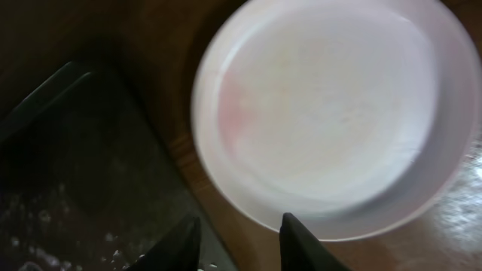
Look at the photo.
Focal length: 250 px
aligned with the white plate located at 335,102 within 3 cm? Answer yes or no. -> no
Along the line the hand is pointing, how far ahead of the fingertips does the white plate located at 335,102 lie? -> Something like 11.1 cm.
